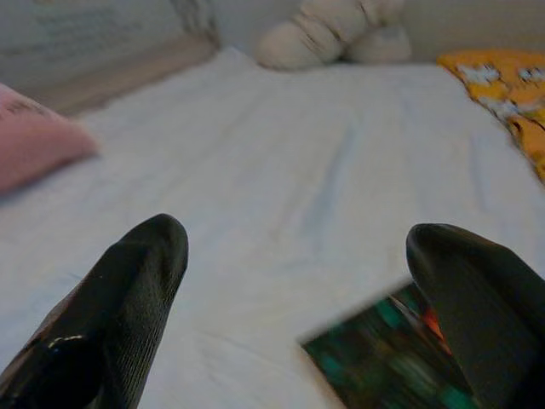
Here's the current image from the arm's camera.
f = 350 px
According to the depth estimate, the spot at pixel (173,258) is 9.2 cm from the camera.
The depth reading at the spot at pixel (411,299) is 27.5 cm.
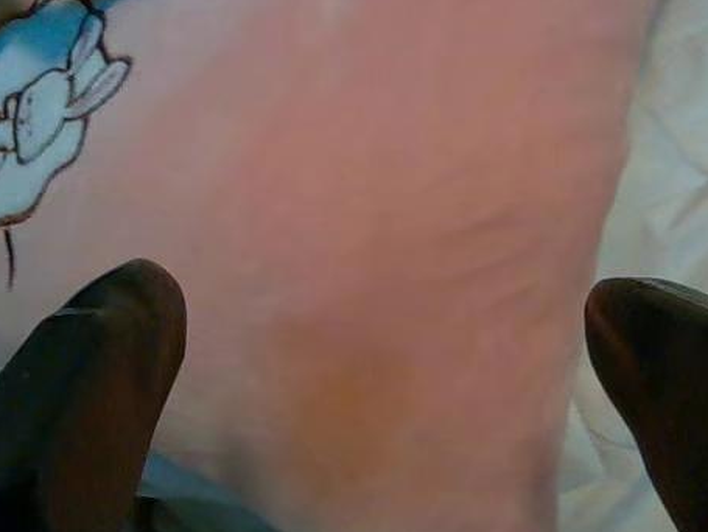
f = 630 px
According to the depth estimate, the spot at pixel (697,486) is 8.1 cm from the camera.
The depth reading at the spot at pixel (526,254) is 16.8 cm.
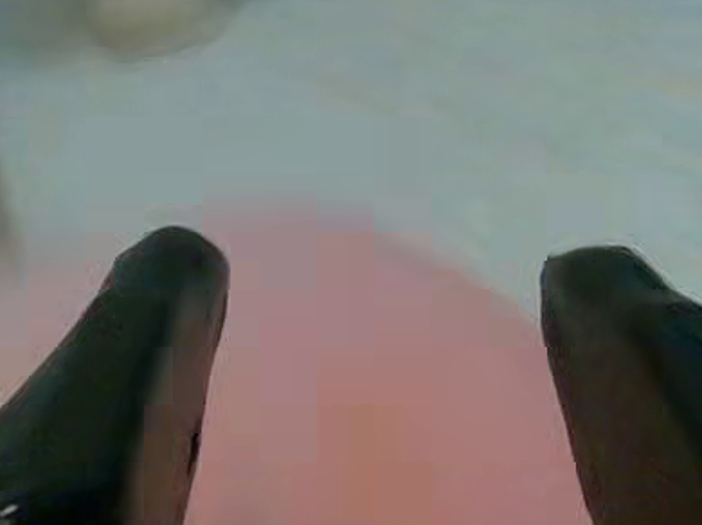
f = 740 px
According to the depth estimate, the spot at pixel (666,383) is 7.0 cm from the camera.
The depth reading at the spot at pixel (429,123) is 64.5 cm.
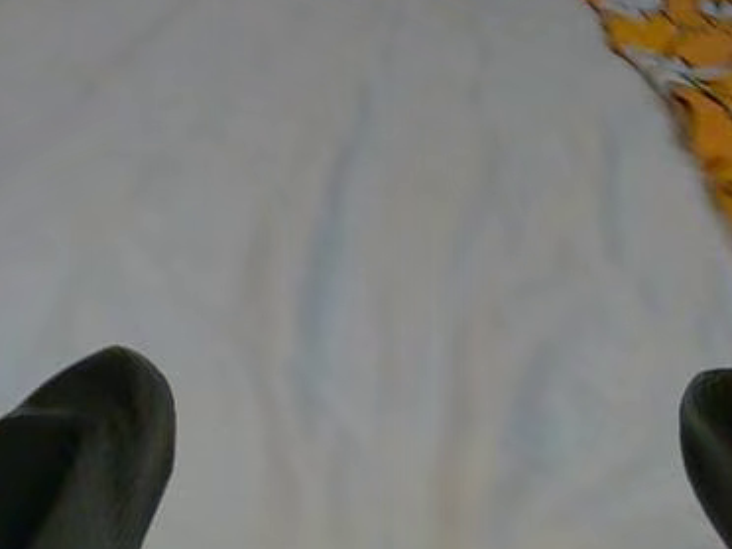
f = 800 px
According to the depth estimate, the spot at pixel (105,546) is 7.8 cm from the camera.
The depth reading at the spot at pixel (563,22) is 86.8 cm.
